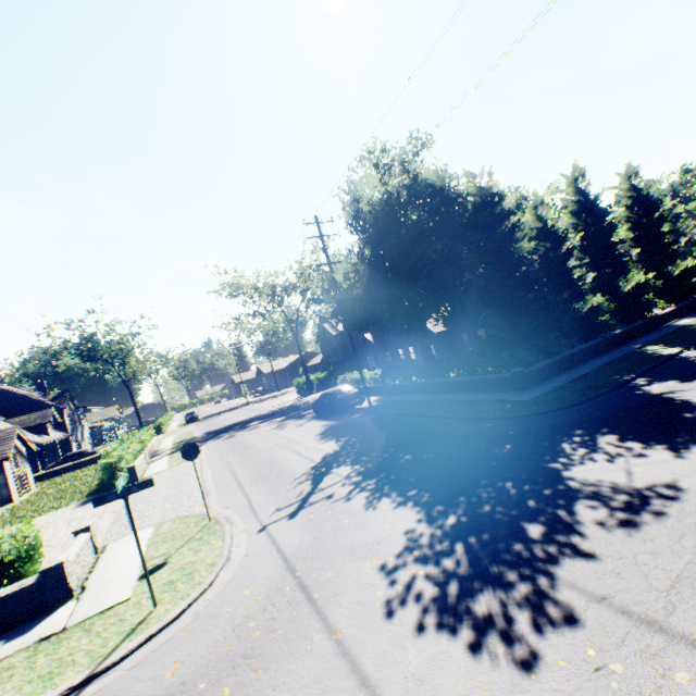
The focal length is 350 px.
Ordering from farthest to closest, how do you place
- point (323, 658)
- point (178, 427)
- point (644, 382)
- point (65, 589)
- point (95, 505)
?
point (178, 427)
point (644, 382)
point (65, 589)
point (95, 505)
point (323, 658)

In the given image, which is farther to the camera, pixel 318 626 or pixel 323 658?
pixel 318 626

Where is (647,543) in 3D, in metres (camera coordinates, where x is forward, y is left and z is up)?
(4.76, -4.10, -2.67)

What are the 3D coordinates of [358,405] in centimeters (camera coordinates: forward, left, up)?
(2183, -65, -358)

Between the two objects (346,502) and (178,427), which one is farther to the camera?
(178,427)

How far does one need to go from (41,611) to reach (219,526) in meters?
3.75

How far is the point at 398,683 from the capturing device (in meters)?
3.80

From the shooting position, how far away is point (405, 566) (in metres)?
5.71

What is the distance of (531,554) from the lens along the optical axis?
518cm

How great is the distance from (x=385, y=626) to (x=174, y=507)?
1055 cm

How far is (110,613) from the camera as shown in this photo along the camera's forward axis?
6668 millimetres

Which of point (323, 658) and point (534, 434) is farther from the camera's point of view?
point (534, 434)

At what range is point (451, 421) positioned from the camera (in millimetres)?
13500

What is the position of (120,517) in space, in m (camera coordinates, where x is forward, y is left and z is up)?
(13.40, 8.77, -6.51)

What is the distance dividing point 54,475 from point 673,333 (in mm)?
48740

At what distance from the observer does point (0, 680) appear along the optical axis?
5.65m

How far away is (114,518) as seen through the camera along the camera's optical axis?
13.5 m

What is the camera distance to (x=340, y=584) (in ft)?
18.7

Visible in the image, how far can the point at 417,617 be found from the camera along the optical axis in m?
4.62

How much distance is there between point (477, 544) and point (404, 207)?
53.0 ft

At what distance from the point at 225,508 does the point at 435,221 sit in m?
17.9

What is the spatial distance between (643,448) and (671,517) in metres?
2.60

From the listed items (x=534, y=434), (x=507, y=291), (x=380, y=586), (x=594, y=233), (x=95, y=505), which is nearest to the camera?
(x=380, y=586)
